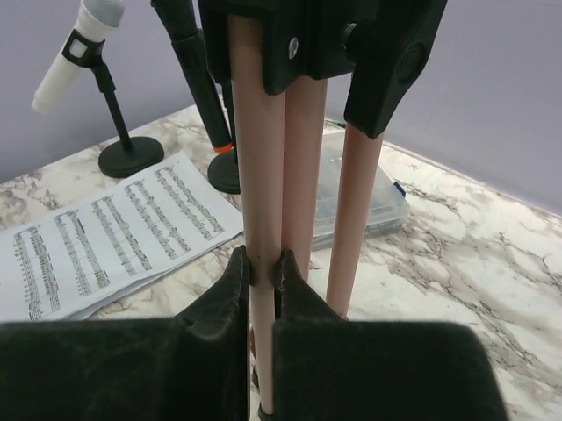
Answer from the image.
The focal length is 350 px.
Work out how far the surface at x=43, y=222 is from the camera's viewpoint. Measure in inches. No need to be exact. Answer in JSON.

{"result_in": 19}

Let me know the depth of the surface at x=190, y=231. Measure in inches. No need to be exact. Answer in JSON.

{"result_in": 19}

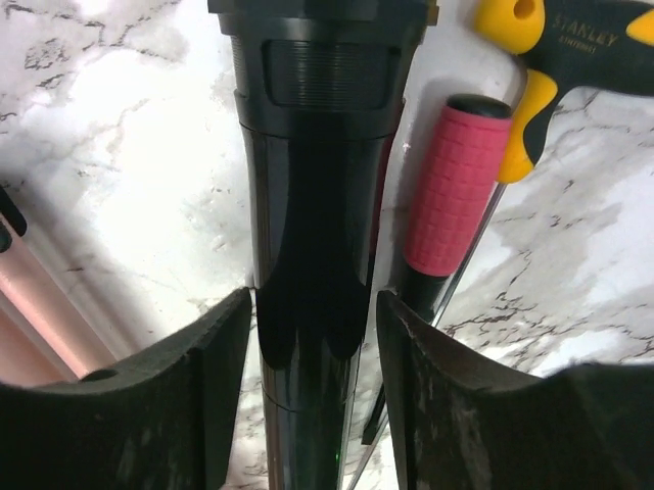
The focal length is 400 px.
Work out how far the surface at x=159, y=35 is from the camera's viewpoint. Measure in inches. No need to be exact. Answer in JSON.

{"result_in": 5}

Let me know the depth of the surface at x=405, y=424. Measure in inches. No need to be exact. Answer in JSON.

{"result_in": 4}

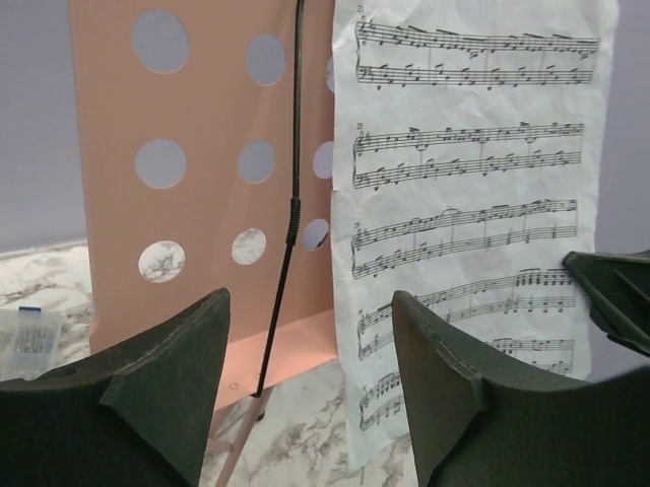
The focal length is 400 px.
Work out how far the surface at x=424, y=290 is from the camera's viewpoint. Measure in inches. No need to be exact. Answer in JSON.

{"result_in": 10}

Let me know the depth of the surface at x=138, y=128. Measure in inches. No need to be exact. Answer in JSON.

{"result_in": 6}

